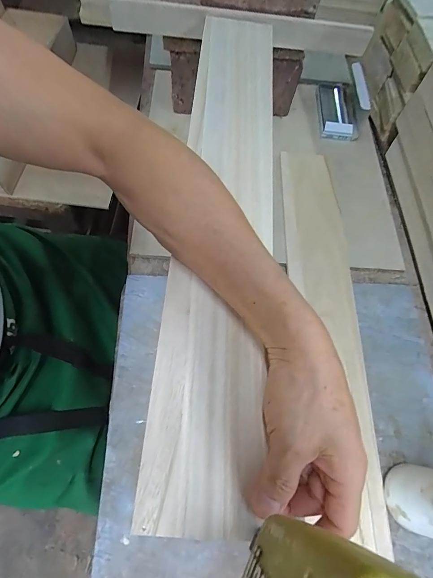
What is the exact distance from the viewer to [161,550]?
32.3 cm

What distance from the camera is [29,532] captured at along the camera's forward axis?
0.835 metres

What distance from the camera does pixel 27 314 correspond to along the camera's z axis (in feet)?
1.398

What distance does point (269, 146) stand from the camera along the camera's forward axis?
344 mm

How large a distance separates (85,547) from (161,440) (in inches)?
34.21

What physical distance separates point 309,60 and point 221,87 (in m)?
0.313

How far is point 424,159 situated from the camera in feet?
1.556

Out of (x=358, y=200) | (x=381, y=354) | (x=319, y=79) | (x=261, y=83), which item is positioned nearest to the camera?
(x=261, y=83)

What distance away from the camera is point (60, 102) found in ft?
0.726

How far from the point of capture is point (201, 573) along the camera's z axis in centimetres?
31.7

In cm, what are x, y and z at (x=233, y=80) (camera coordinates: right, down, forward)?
(2.0, -24.4, 38.4)

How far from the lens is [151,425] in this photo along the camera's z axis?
22.6 cm

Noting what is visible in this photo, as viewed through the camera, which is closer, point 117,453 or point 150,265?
point 117,453

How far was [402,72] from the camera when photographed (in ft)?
1.731

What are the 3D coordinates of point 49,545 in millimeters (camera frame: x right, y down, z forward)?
(-421, 644, 825)

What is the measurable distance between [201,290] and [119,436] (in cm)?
20.6

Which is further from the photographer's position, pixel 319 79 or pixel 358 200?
pixel 319 79

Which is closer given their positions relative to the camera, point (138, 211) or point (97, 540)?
point (138, 211)

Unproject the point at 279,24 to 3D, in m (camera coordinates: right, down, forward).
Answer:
(0.084, -0.348, 0.433)

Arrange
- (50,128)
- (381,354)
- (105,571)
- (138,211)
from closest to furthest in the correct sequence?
(50,128) < (138,211) < (105,571) < (381,354)

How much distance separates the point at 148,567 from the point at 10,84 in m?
0.414

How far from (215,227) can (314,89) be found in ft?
1.783

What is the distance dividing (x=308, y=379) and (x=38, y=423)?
14.33 inches
